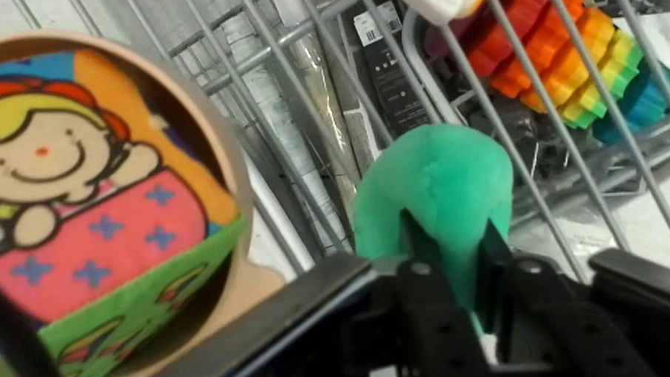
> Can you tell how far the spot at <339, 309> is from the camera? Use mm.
111 millimetres from the camera.
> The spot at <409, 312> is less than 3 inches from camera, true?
no
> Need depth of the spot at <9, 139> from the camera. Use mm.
The camera is 141 millimetres from the spot at <9, 139>.
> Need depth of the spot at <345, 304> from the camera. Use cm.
That's 11.2 centimetres.
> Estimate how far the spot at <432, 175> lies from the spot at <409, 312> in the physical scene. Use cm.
I get 6.5 centimetres.
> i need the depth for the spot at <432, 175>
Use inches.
The spot at <432, 175> sits about 6.3 inches away.
